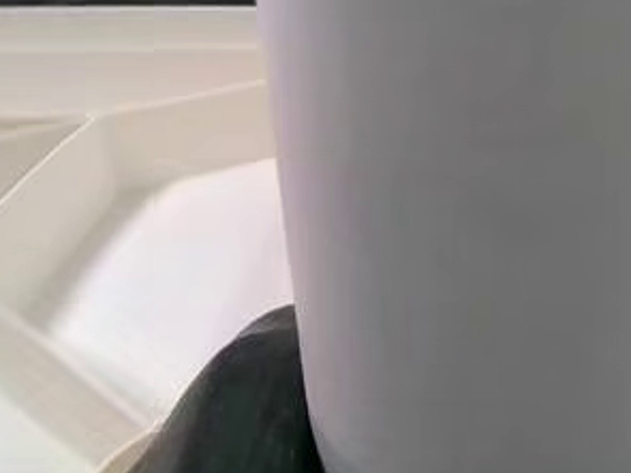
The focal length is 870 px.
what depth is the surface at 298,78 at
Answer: 56 millimeters.
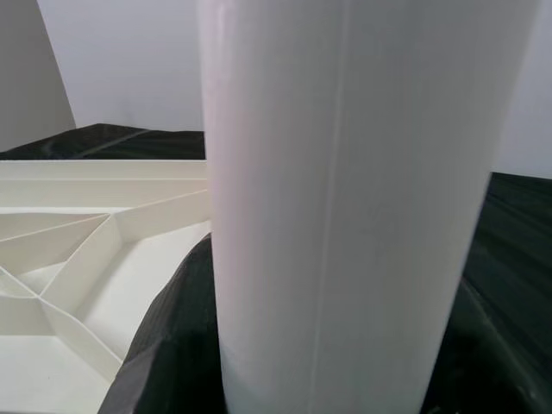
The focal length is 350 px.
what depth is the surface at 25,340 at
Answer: 228 millimeters.
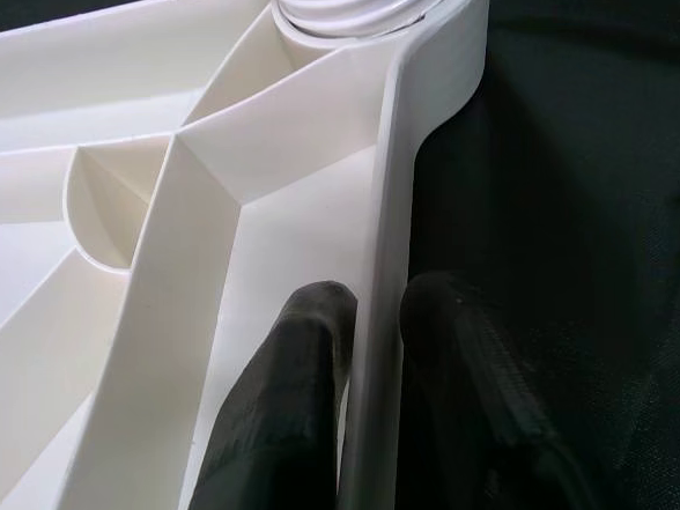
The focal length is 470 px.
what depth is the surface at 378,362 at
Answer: 82 millimeters.
